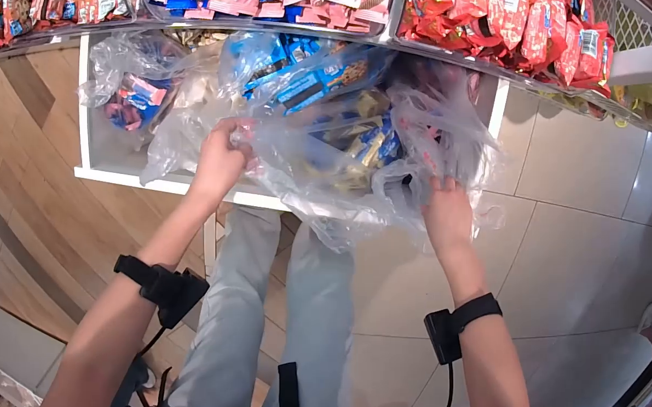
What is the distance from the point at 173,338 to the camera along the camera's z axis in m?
1.332

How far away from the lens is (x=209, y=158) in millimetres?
348

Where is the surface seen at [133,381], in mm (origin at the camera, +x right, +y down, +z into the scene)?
(-862, 810, 1185)

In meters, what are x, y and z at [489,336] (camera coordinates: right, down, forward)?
(0.176, 0.143, 0.312)

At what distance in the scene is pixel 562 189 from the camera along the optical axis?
975mm

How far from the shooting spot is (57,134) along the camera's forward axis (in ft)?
2.888

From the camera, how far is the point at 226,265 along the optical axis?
627 mm

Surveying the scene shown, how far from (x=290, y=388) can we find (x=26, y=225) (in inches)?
55.96

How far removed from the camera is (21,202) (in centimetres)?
100.2

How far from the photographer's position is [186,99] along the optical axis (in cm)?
58.5

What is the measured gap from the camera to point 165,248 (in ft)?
0.990

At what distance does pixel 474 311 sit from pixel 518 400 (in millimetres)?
123

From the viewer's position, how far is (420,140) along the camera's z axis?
528mm

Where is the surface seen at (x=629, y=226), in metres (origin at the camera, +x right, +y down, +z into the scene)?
(1.380, 0.107, 1.057)

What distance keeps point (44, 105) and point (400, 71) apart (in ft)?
3.845

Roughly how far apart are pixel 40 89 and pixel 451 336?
1.380m
